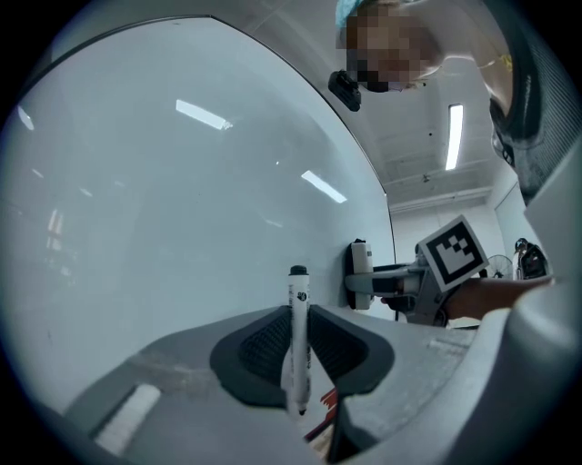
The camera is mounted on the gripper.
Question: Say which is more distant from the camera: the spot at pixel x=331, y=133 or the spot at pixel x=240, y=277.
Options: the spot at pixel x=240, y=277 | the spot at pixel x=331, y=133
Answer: the spot at pixel x=331, y=133

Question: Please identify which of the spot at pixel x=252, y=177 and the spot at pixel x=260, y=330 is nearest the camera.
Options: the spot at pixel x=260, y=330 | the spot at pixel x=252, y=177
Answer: the spot at pixel x=260, y=330

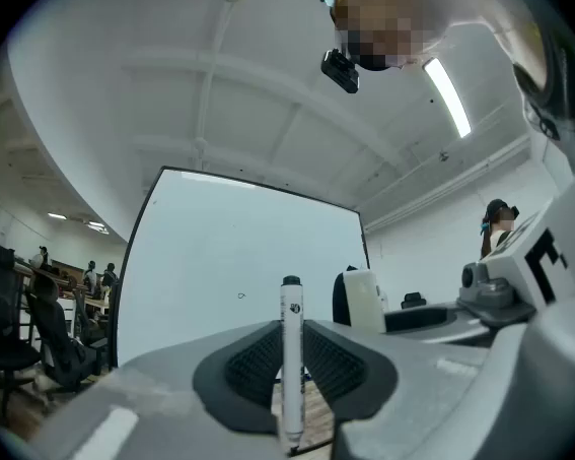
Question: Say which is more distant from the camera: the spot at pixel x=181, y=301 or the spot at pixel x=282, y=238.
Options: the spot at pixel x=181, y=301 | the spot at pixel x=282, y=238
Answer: the spot at pixel x=282, y=238

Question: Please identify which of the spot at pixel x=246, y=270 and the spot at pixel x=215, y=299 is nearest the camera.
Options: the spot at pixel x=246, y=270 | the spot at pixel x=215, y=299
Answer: the spot at pixel x=215, y=299

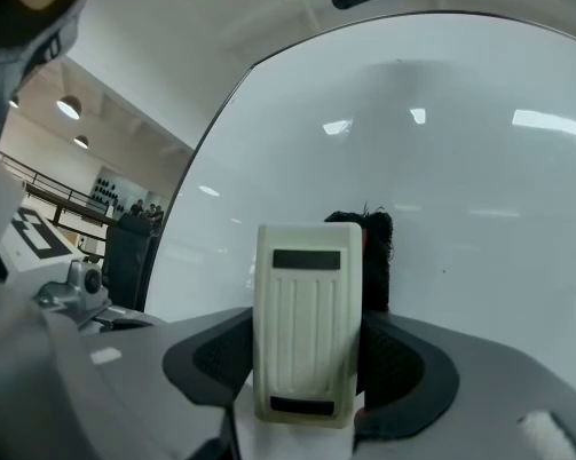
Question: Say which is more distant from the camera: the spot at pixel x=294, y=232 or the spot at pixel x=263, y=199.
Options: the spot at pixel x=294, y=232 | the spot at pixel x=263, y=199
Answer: the spot at pixel x=263, y=199

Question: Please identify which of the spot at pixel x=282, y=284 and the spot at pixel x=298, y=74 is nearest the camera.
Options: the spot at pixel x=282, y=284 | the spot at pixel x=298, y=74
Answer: the spot at pixel x=282, y=284

